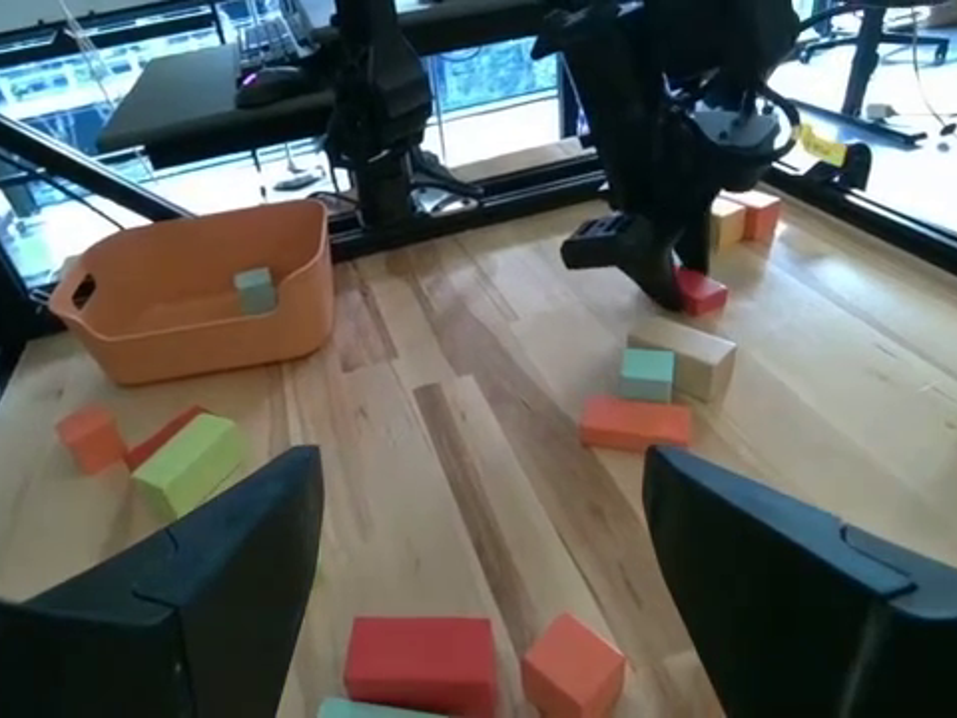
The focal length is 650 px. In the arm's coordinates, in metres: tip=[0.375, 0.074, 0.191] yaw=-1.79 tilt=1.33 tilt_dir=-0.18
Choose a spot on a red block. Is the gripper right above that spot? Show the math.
Red block: pixel (419, 659)
Going straight down, the gripper lands: below the picture
Offset right in the picture ≈ -0.042 m
Offset up in the picture ≈ 0.070 m
Picture right, in the arm's axes = (cos(yaw), sin(yaw)) = (cos(-1.79), sin(-1.79)) = (-0.217, -0.976)
Picture up, in the arm's axes = (-sin(yaw), cos(yaw)) = (0.976, -0.217)
Move = offset right × picture right + offset up × picture up = -0.042 × (-0.217, -0.976) + 0.070 × (0.976, -0.217) = (0.077, 0.026) m
Target = tip + move = (0.375, 0.074) + (0.077, 0.026) = (0.452, 0.100) m
Length of the move = √(0.077² + 0.026²) = 0.081 m
Lined up (within 0.02 m)? 0.081 ≥ 0.02, so no
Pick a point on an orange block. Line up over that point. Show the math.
Orange block: pixel (623, 425)
Going straight down, the gripper lands: below the picture
Offset right in the picture ≈ 0.074 m
Offset up in the picture ≈ 0.211 m
Picture right, in the arm's axes = (cos(yaw), sin(yaw)) = (cos(-1.79), sin(-1.79)) = (-0.217, -0.976)
Picture up, in the arm's axes = (-sin(yaw), cos(yaw)) = (0.976, -0.217)
Move = offset right × picture right + offset up × picture up = 0.074 × (-0.217, -0.976) + 0.211 × (0.976, -0.217) = (0.190, -0.118) m
Target = tip + move = (0.375, 0.074) + (0.190, -0.118) = (0.565, -0.044) m
Length of the move = √(0.190² + (-0.118)²) = 0.224 m
Lined up before the move (within 0.02 m)? 0.224 ≥ 0.02, so no
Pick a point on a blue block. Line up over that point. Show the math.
Blue block: pixel (644, 361)
Going straight down, the gripper lands: below the picture
Offset right in the picture ≈ 0.096 m
Offset up in the picture ≈ 0.246 m
Picture right, in the arm's axes = (cos(yaw), sin(yaw)) = (cos(-1.79), sin(-1.79)) = (-0.217, -0.976)
Picture up, in the arm's axes = (-sin(yaw), cos(yaw)) = (0.976, -0.217)
Move = offset right × picture right + offset up × picture up = 0.096 × (-0.217, -0.976) + 0.246 × (0.976, -0.217) = (0.219, -0.147) m
Target = tip + move = (0.375, 0.074) + (0.219, -0.147) = (0.594, -0.073) m
Length of the move = √(0.219² + (-0.147)²) = 0.264 m
Lined up before the move (within 0.02 m)? 0.264 ≥ 0.02, so no
